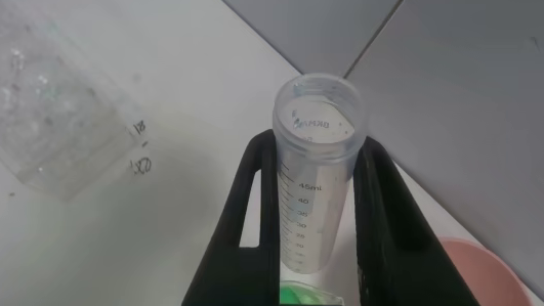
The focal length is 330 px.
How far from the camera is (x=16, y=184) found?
0.979ft

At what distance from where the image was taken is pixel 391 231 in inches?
3.29

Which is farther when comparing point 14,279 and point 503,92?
point 14,279

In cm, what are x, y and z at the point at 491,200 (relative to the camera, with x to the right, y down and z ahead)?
(20.4, 4.4, 29.7)

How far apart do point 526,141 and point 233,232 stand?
24.5 cm

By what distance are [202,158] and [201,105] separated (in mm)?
56

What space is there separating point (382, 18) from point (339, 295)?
247mm

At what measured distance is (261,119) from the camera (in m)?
0.354

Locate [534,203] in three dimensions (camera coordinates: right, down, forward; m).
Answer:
(0.218, 0.042, 0.264)

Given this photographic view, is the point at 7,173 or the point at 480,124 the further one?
the point at 7,173

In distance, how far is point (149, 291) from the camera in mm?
288

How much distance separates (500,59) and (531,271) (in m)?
0.249

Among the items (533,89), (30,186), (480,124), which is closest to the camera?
(533,89)

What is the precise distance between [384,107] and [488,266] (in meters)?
0.167

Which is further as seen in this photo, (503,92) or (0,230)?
(0,230)

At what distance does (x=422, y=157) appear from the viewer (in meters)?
0.327

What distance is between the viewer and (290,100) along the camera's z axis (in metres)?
0.120

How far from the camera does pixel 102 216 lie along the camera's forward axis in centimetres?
30.1

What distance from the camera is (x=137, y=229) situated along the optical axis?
302 mm

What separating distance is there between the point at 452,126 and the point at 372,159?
20.5 centimetres

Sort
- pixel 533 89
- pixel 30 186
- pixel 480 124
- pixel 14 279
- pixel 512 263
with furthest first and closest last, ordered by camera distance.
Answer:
pixel 512 263 → pixel 30 186 → pixel 14 279 → pixel 480 124 → pixel 533 89

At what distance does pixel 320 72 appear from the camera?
0.357m

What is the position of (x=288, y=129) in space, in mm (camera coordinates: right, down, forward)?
(6, -8, 112)
